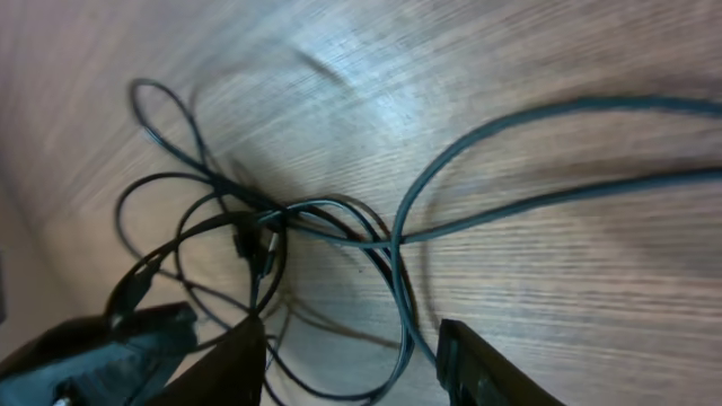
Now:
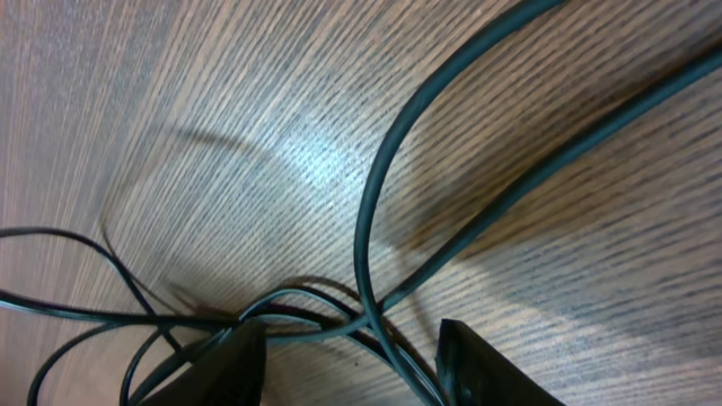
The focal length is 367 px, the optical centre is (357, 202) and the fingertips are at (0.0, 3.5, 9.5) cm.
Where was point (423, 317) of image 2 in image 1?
[425, 258]
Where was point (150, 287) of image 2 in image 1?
[215, 155]
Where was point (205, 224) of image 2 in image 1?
[286, 129]
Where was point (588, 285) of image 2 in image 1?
[543, 279]
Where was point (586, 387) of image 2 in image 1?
[509, 339]
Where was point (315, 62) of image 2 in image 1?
[431, 56]
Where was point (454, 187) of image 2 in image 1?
[488, 182]
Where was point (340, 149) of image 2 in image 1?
[420, 122]
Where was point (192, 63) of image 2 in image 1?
[335, 7]
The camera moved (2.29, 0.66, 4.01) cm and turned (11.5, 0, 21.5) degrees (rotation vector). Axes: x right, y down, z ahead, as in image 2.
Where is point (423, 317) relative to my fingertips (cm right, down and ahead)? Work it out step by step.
Same point in image 1: (425, 258)
Lens distortion: small
Corrected for the turn = (425, 258) rotated by (-11.5, 0, -21.5) degrees = (459, 304)
Shift in x = 459 - 423 = 36 px
Pixels from centre = 459 - 357 = 102 px
Depth = (focal length * move right - pixels from centre * move ahead) / shift = (367 * 2.29 - 102 * 4.01) / 36 = (840.43 - 409.02) / 36 = 431.41 / 36 = 12.0 cm
Right of the camera = (x - centre x) * depth / focal length = (423 - 357) * 12.0 / 367 = 2.2 cm
Down from the camera = (y - centre y) * depth / focal length = (317 - 202) * 12.0 / 367 = 3.8 cm
Offset = (right, down, depth) - fingertips = (2.2, 3.8, 12.0) - (0.0, 3.5, 9.5) = (2.2, 0.3, 2.5) cm
Would the fingertips close on that exact spot? no
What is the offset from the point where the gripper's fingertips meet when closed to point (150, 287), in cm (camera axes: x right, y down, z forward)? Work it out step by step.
Same point in image 1: (215, 155)
Lens distortion: small
Corrected for the turn = (215, 155) rotated by (-11.5, 0, -21.5) degrees = (220, 283)
Shift in x = 220 - 150 = 70 px
Pixels from centre = 220 - 357 = -137 px
Depth = (focal length * move right - pixels from centre * move ahead) / shift = (367 * 2.29 - (-137) * 4.01) / 70 = (840.43 - (-549.37)) / 70 = 1389.8 / 70 = 19.9 cm
Right of the camera = (x - centre x) * depth / focal length = (150 - 357) * 19.9 / 367 = -11.2 cm
Down from the camera = (y - centre y) * depth / focal length = (287 - 202) * 19.9 / 367 = 4.6 cm
Offset = (right, down, depth) - fingertips = (-11.2, 4.6, 19.9) - (0.0, 3.5, 9.5) = (-11.2, 1.1, 10.4) cm
Would the fingertips close on that exact spot? no
